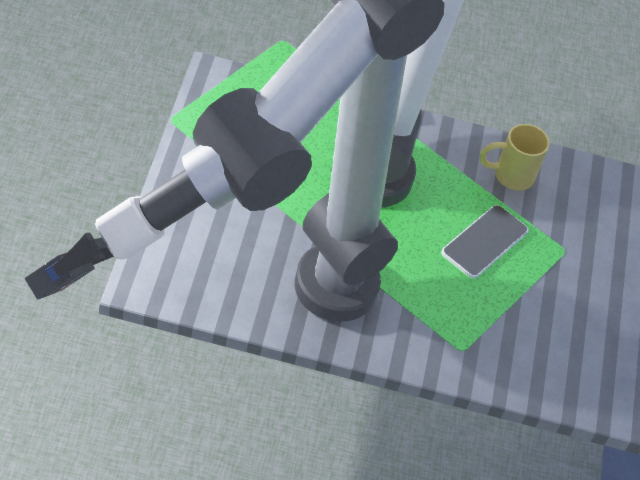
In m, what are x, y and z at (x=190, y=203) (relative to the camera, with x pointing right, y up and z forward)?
(-0.145, 0.041, 1.630)

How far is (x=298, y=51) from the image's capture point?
1625 mm

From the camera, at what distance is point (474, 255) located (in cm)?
221.3

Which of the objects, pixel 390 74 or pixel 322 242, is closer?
pixel 390 74

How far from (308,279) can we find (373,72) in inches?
19.01

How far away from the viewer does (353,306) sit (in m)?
2.089

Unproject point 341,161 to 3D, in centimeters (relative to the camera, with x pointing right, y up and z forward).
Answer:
(2.7, 10.0, 186.4)

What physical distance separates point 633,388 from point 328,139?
614 mm

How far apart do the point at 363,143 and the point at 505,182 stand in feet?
1.825

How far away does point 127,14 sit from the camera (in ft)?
10.947

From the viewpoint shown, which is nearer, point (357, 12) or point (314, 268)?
point (357, 12)

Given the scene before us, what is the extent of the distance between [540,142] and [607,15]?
1390mm

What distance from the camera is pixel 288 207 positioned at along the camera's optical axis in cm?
222.5

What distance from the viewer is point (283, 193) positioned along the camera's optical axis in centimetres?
163.9

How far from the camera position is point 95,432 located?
267.8 cm

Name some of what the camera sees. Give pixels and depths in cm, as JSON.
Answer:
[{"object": "mug", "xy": [518, 156], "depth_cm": 226.0}]

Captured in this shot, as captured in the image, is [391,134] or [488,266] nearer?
[391,134]

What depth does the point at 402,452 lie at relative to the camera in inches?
108.28
